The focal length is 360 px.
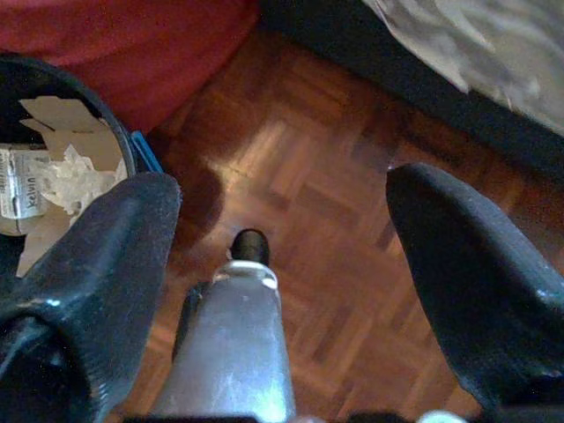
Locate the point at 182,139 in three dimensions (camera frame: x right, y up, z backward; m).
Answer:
(-0.170, 0.117, -0.618)

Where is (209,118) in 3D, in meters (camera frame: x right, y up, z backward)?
(-0.124, 0.153, -0.617)

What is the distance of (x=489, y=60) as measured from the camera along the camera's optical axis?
363 millimetres

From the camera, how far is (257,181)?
2.091 ft

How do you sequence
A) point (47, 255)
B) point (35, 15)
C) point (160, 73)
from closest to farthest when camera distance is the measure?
point (47, 255), point (35, 15), point (160, 73)

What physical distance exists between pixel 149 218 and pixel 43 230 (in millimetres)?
481

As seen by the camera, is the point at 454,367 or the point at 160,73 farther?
the point at 160,73

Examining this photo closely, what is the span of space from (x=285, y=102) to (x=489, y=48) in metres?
0.341

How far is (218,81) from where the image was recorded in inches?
23.81

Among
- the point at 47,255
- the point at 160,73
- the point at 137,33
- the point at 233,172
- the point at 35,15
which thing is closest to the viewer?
the point at 47,255

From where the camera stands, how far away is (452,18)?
328 millimetres

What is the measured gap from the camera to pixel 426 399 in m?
0.653

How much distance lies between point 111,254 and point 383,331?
2.175ft

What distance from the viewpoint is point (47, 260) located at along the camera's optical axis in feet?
0.198

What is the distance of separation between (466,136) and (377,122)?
16.0cm

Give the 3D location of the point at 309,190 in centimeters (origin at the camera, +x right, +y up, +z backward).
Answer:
(5.2, 2.9, -64.1)

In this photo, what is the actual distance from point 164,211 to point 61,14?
0.317 meters

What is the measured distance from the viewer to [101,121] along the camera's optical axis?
1.334ft

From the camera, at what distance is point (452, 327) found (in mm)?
71

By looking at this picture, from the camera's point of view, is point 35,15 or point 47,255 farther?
point 35,15

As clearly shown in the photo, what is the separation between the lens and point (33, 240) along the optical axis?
1.485ft

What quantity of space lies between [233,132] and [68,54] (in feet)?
1.029

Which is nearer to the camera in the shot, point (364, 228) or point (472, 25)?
point (472, 25)
